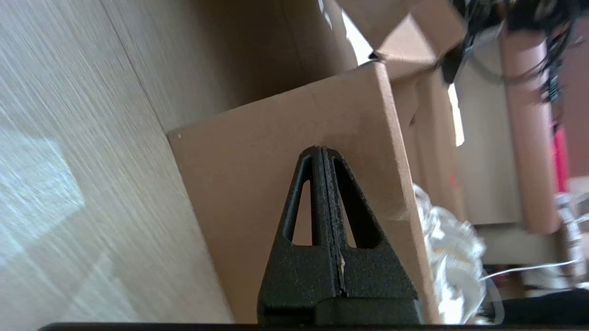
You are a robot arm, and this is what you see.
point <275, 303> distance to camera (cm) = 6.8
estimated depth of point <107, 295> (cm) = 15.6
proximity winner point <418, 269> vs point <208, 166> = point <418, 269>
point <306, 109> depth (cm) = 14.9
